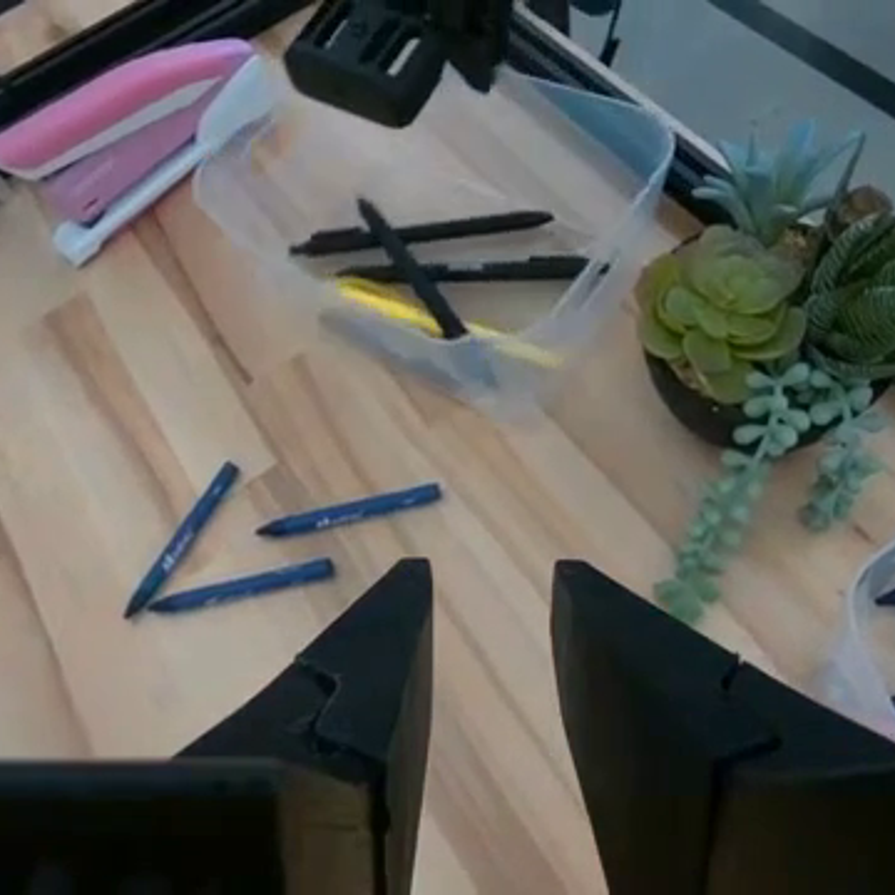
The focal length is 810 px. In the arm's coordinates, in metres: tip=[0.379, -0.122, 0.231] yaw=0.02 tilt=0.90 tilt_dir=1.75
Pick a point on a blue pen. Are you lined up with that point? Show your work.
Blue pen: pixel (356, 510)
Going straight down, the gripper lands at: (568, 804)
Gap right in the image: about -0.087 m
Gap up in the image: about 0.128 m
Image right, in the arm's axes = (cos(yaw), sin(yaw)) = (cos(0.02), sin(0.02)) = (1.000, 0.020)
Image up, in the arm's axes = (-sin(yaw), cos(yaw)) = (-0.020, 1.000)
Move = gap right * image right + gap up * image up = -0.087 * (1.000, 0.020) + 0.128 * (-0.020, 1.000) = (-0.090, 0.126) m
Target = tip + move = (0.379, -0.122) + (-0.090, 0.126) = (0.289, 0.004) m
Distance to move = sqrt((-0.090)^2 + 0.126^2) = 0.155 m
Lined up (within 0.02 m)? 0.155 >= 0.02, so no
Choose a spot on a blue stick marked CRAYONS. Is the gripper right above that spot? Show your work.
Blue stick marked CRAYONS: pixel (316, 570)
Going straight down, the gripper lands at: (568, 804)
Gap right in the image: about -0.105 m
Gap up in the image: about 0.099 m
Image right, in the arm's axes = (cos(yaw), sin(yaw)) = (cos(0.02), sin(0.02)) = (1.000, 0.020)
Image up, in the arm's axes = (-sin(yaw), cos(yaw)) = (-0.020, 1.000)
Move = gap right * image right + gap up * image up = -0.105 * (1.000, 0.020) + 0.099 * (-0.020, 1.000) = (-0.107, 0.097) m
Target = tip + move = (0.379, -0.122) + (-0.107, 0.097) = (0.272, -0.025) m
Distance to move = sqrt((-0.107)^2 + 0.097^2) = 0.144 m
Lined up (within 0.02 m)? 0.144 >= 0.02, so no
